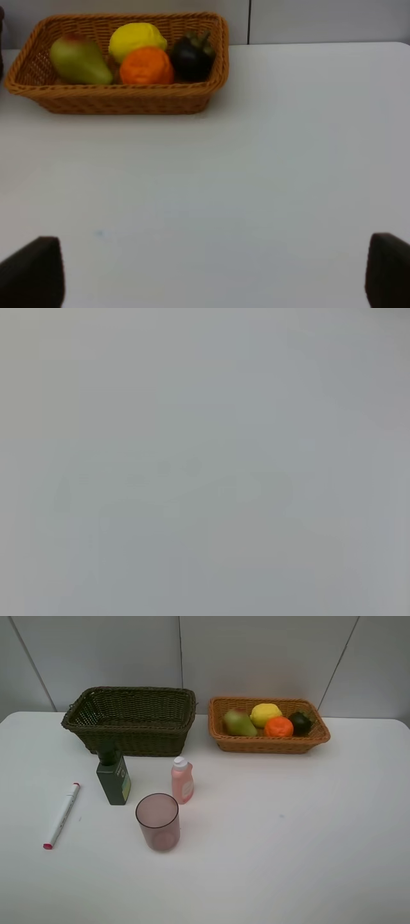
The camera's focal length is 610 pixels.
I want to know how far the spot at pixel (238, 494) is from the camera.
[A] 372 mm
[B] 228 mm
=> A
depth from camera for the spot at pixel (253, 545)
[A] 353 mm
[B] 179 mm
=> A
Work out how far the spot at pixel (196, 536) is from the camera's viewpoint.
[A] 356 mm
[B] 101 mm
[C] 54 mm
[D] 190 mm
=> A
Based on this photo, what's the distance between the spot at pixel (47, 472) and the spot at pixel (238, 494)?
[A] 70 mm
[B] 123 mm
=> B
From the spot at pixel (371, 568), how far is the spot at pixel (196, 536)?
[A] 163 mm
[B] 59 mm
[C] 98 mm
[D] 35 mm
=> C
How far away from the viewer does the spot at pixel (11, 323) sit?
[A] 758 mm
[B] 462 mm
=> B
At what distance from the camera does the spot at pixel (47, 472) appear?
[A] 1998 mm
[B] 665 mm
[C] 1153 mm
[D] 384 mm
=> D
